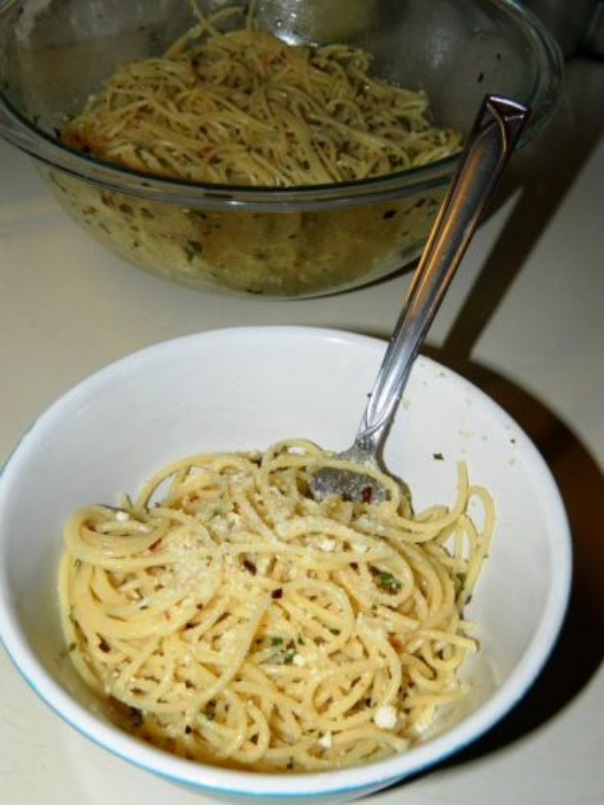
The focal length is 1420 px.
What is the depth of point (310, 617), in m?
0.387
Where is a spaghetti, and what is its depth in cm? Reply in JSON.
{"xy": [273, 610], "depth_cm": 38.7}
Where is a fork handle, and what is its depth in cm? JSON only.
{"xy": [442, 256], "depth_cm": 39.4}
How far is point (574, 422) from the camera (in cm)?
49.8
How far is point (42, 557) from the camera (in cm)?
38.3
